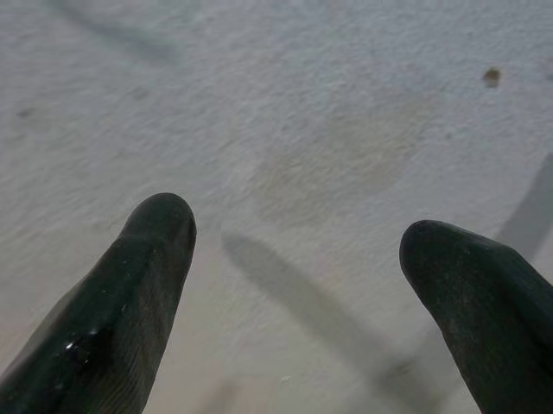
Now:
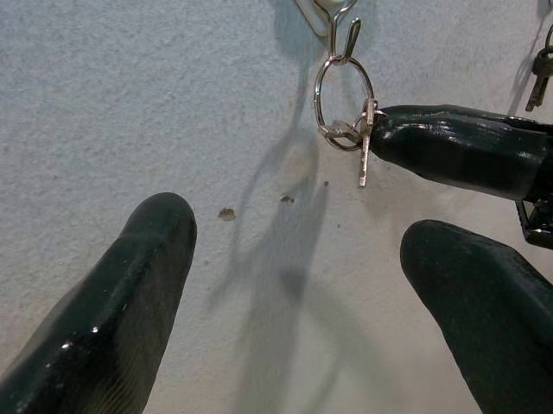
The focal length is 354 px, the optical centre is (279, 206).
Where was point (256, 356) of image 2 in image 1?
hidden
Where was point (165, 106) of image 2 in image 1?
out of view
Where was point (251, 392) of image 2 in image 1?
hidden
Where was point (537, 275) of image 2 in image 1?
on the gripper
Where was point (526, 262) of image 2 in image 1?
on the gripper
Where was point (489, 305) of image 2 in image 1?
on the gripper
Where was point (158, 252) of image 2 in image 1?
on the gripper
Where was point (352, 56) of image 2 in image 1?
out of view
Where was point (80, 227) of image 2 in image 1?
[375, 34]
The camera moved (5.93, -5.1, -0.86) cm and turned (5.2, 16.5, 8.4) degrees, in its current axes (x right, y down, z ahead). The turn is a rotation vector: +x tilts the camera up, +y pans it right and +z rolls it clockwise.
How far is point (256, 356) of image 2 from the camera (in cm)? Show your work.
Same point in image 1: hidden, so can't triangulate
Depth ≈ 20.7 cm
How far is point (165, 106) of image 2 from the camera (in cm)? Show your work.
Same point in image 1: out of view, so can't triangulate
Depth ≈ 12.6 cm
